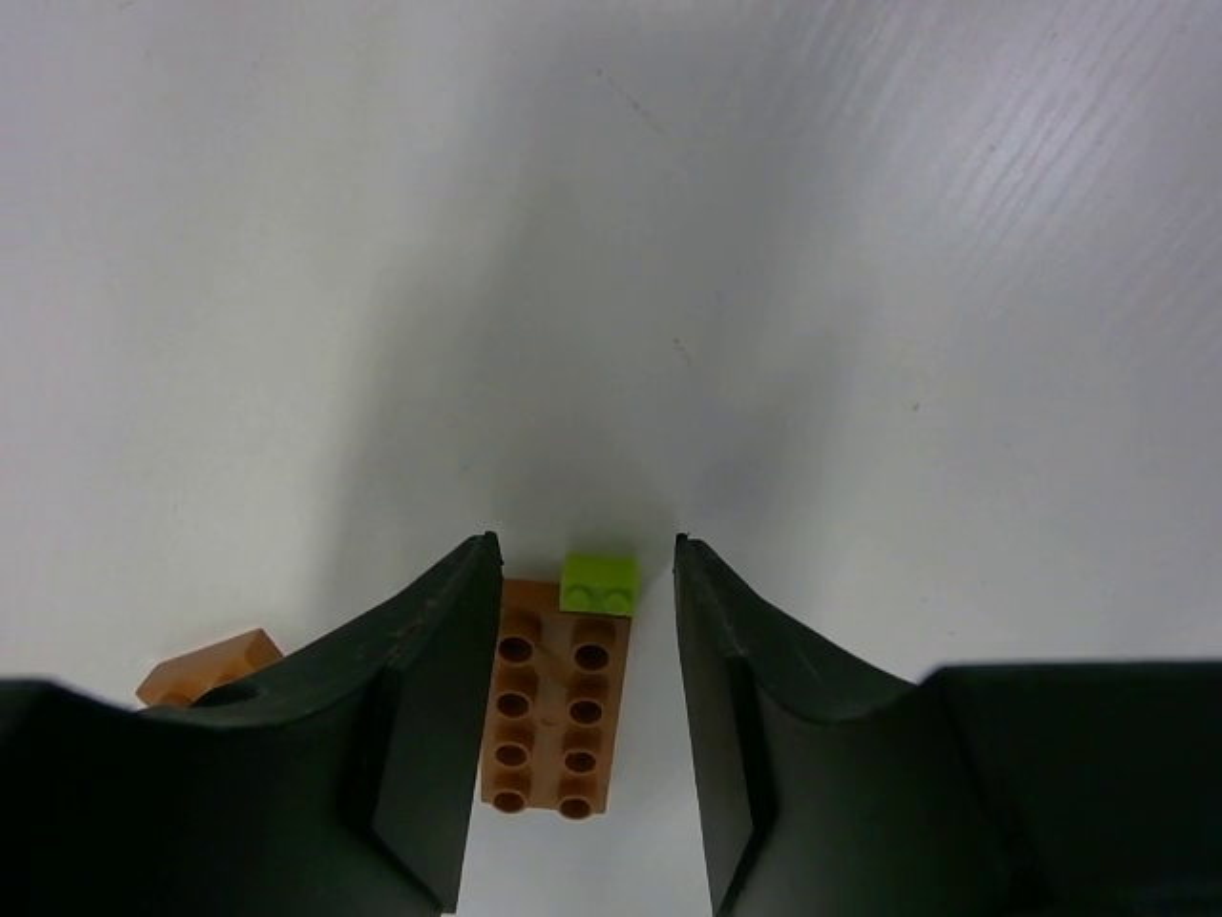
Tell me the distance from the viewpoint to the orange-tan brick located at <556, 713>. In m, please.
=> Around 0.171 m.
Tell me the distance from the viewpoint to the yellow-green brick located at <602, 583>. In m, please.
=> Around 0.155 m.
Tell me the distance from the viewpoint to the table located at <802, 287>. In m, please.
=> Around 0.133 m.
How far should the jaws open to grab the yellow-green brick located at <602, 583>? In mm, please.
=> Around 16 mm.
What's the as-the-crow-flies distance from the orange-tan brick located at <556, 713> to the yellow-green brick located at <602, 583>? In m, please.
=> Around 0.038 m.
